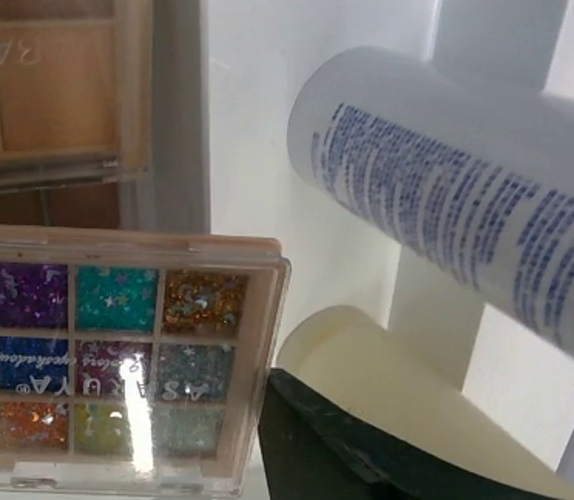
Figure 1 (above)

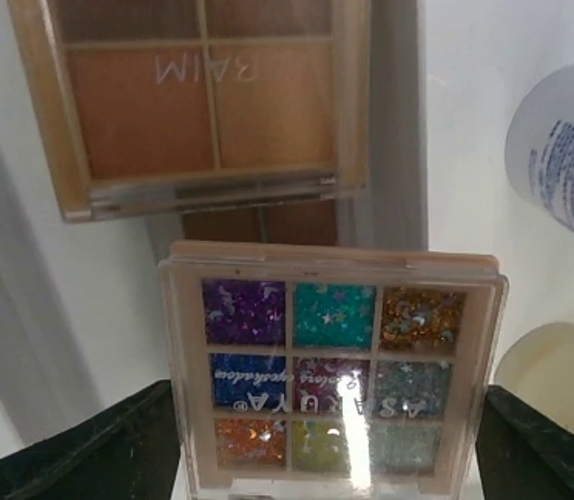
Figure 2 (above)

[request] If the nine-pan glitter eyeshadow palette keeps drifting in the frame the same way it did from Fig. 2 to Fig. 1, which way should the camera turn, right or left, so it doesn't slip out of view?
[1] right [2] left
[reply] [2]
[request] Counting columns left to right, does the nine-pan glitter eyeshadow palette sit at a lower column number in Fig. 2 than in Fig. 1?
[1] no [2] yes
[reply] [1]
